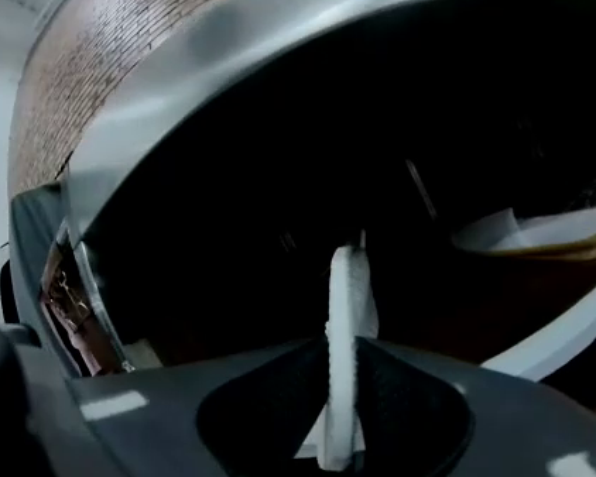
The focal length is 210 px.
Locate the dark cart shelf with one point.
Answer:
(483, 308)

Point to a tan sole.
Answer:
[544, 232]

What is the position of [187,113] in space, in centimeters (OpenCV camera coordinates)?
(-5.4, -5.7, 8.9)

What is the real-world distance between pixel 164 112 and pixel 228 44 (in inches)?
1.77

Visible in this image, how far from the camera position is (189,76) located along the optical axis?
3.36 inches

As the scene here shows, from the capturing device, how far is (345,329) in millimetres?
103

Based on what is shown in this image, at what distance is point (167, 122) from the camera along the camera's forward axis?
93 millimetres

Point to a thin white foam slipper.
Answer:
(346, 292)

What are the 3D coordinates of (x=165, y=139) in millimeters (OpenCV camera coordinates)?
(-69, -49, 98)

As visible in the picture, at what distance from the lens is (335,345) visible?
0.101m

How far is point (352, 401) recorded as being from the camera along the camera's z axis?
87 millimetres

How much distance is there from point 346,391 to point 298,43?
16.1 centimetres

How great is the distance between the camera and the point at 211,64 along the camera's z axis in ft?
0.266

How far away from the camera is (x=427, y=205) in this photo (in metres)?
0.417

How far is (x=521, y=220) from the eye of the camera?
18.6cm
